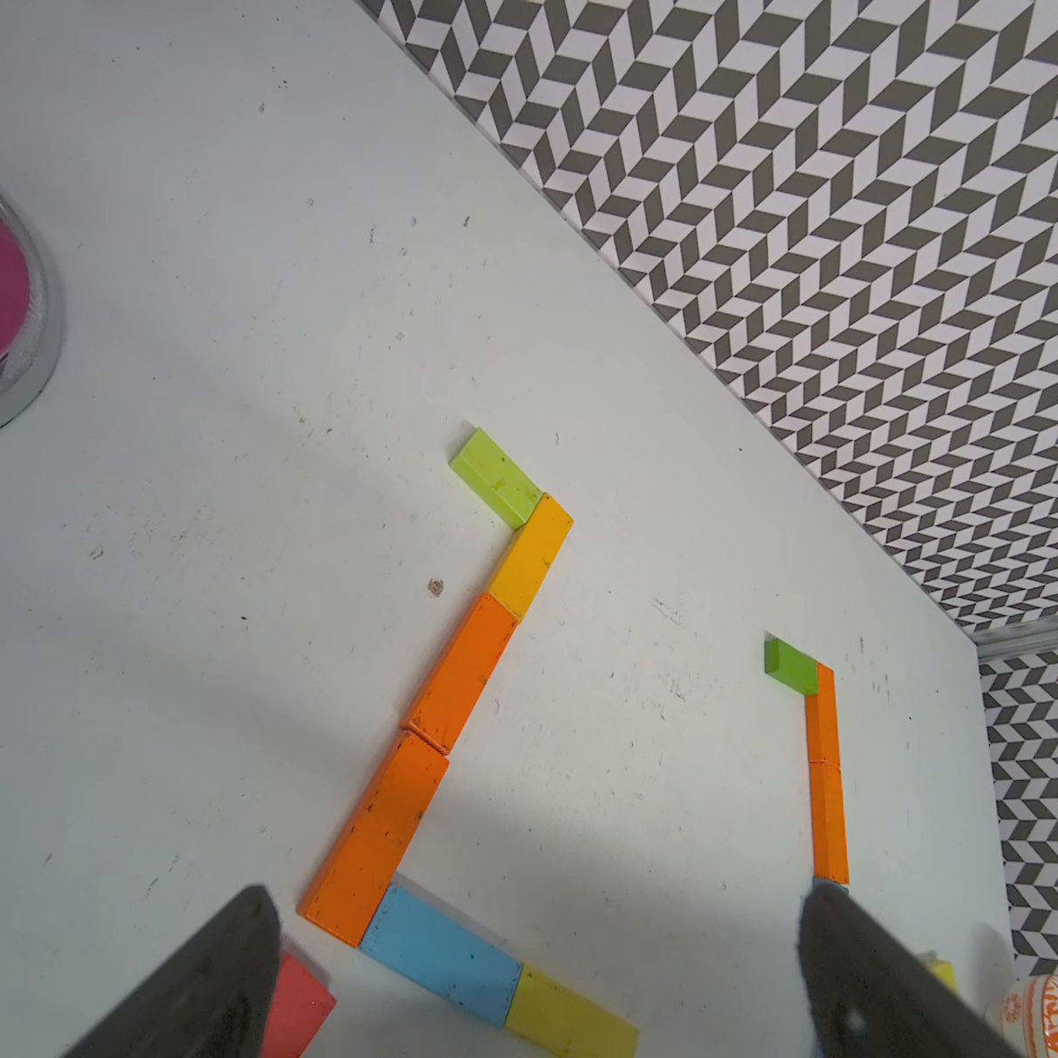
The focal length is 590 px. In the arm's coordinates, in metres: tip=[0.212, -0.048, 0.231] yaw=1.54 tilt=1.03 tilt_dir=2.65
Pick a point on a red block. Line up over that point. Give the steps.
Red block: pixel (300, 1008)
Where the gripper would land: (215, 862)
Offset right in the picture ≈ 0.040 m
Offset up in the picture ≈ -0.053 m
Picture right, in the arm's axes = (cos(yaw), sin(yaw)) = (cos(1.54), sin(1.54)) = (0.031, 1.000)
Picture up, in the arm's axes = (-sin(yaw), cos(yaw)) = (-1.000, 0.031)
Move = offset right · picture right + offset up · picture up = 0.040 · (0.031, 1.000) + (-0.053) · (-1.000, 0.031) = (0.054, 0.038) m
Goal = tip + move = (0.212, -0.048) + (0.054, 0.038) = (0.266, -0.010) m
Distance to move = √(0.054² + 0.038²) = 0.066 m
Lined up already (within 0.02 m)? 0.066 ≥ 0.02, so no
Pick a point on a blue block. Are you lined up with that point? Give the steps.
Blue block: pixel (412, 942)
Where the gripper would land: (215, 862)
Offset right in the picture ≈ 0.090 m
Offset up in the picture ≈ -0.034 m
Picture right, in the arm's axes = (cos(yaw), sin(yaw)) = (cos(1.54), sin(1.54)) = (0.031, 1.000)
Picture up, in the arm's axes = (-sin(yaw), cos(yaw)) = (-1.000, 0.031)
Move = offset right · picture right + offset up · picture up = 0.090 · (0.031, 1.000) + (-0.034) · (-1.000, 0.031) = (0.037, 0.089) m
Goal = tip + move = (0.212, -0.048) + (0.037, 0.089) = (0.249, 0.041) m
Distance to move = √(0.037² + 0.089²) = 0.096 m
Lined up (within 0.02 m)? 0.096 ≥ 0.02, so no
